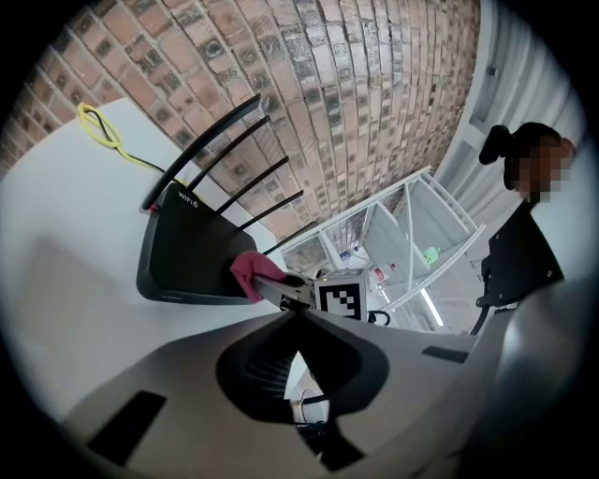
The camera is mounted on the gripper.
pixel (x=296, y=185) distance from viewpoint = 59 cm
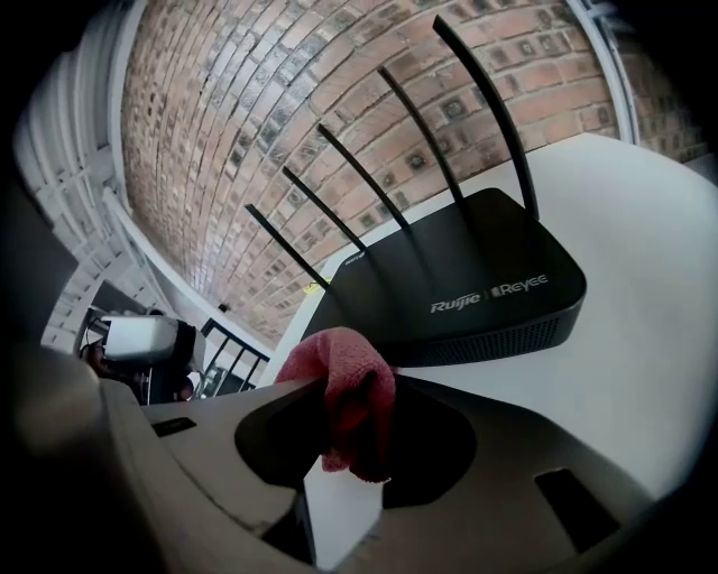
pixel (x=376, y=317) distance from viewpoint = 14 cm
